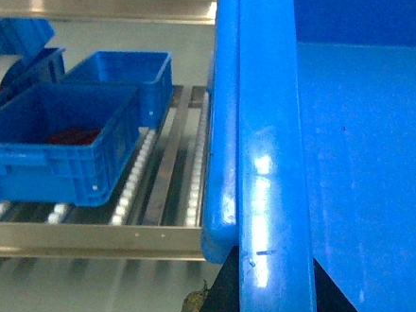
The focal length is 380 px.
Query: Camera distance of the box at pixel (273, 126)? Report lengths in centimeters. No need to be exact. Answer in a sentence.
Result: In this image, the depth of the box at pixel (273, 126) is roughly 9 cm.
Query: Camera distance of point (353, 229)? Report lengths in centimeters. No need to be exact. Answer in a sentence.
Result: In this image, the depth of point (353, 229) is roughly 23 cm.
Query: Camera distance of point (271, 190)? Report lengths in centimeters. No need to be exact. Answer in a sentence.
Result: In this image, the depth of point (271, 190) is roughly 8 cm.
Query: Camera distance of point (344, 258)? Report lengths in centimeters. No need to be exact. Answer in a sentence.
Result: In this image, the depth of point (344, 258) is roughly 22 cm.
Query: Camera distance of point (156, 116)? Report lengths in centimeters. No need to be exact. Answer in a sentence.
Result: In this image, the depth of point (156, 116) is roughly 131 cm.
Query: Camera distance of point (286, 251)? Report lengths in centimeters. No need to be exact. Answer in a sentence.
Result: In this image, the depth of point (286, 251) is roughly 8 cm.
